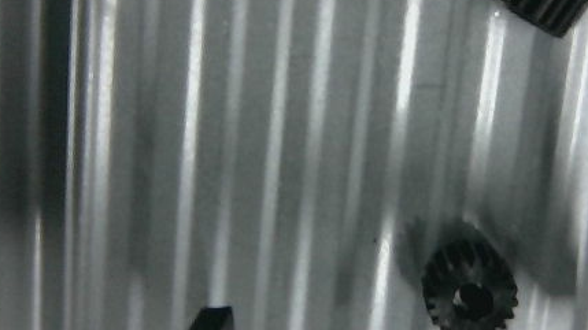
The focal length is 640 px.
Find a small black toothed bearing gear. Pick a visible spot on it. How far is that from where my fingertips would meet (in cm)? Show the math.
Where the fingertips would meet: pixel (423, 318), depth ≈ 16.0 cm
Small black toothed bearing gear: pixel (470, 288), depth ≈ 14.9 cm
Forward = object depth - fingertip depth = 14.9 - 16.0 = -1.1 cm
Right of the fingertips ≈ 1.0 cm
Down from the fingertips ≈ -1.1 cm
Straight-line distance = √(forward² + right² + down²) = √((-1.1)² + 1.0² + (-1.1)²) = 1.8 cm
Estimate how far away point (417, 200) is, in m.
0.155
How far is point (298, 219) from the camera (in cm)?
15.6
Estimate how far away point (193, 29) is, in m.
0.149
